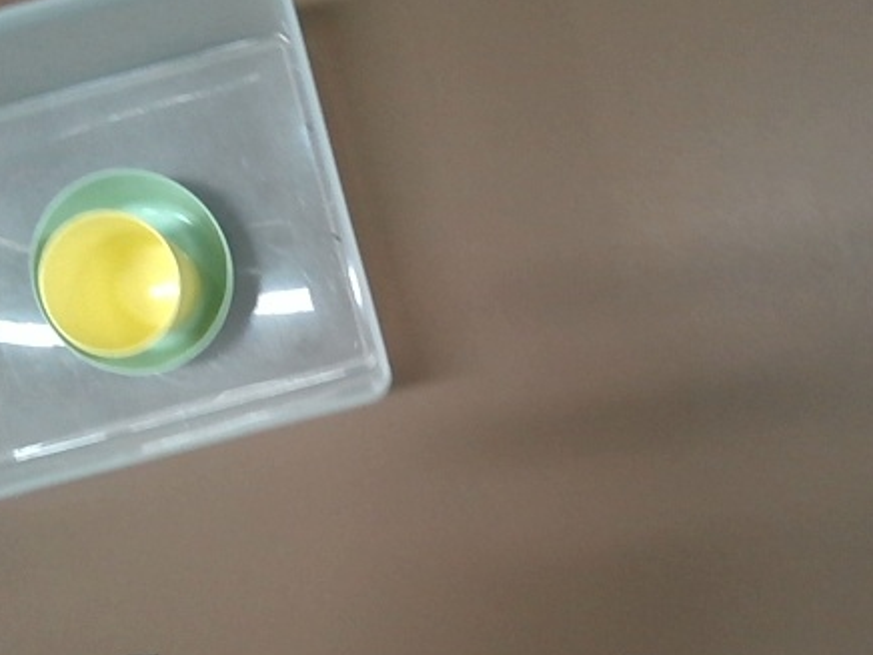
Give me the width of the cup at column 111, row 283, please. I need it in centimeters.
Roughly 10.8cm

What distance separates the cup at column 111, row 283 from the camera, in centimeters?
Roughly 44.4cm

